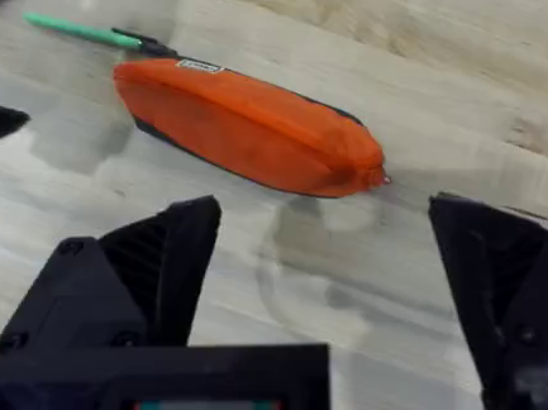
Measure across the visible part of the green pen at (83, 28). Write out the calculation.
Actual size ≈ 14.9 cm
Opposite edges: (25, 14), (178, 53)
Size in pixels = √((178 - 25)² + (53 - 14)²) = 158 px
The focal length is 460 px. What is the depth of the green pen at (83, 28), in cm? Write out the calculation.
Distance from the camera = focal length × actual size / size in pixels = 460 × 14.9 / 158 = 43.4 cm
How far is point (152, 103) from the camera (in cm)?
38.0
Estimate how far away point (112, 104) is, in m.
0.440
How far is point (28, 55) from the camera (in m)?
0.440
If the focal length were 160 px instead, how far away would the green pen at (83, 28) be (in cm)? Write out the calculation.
Distance from the camera = focal length × actual size / size in pixels = 160 × 14.9 / 158 = 15.1 cm
